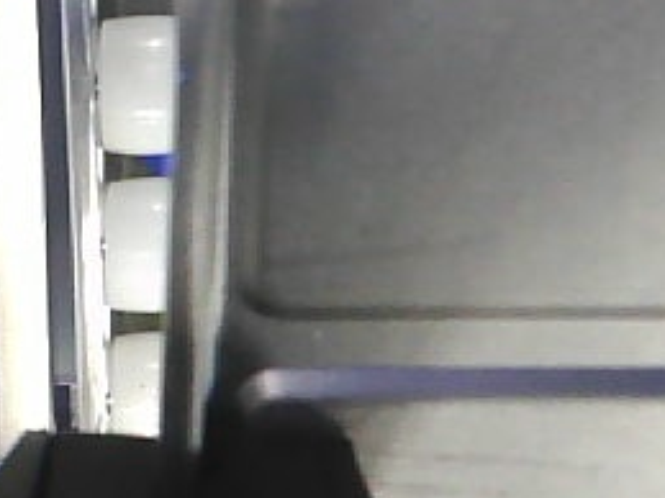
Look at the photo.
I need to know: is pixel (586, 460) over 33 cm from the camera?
no
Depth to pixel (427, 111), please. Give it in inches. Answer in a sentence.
The distance between the lens and pixel (427, 111) is 4.6 in.
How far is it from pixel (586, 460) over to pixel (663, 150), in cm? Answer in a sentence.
From pixel (586, 460) to pixel (663, 150) it is 3.4 cm.
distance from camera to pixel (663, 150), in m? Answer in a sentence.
From the viewpoint of this photo, pixel (663, 150) is 0.123 m away.
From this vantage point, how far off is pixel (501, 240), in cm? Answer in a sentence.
Along the camera's viewing axis, pixel (501, 240) is 12.1 cm out.
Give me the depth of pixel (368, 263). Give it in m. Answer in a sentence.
From where the picture was taken, pixel (368, 263) is about 0.118 m away.
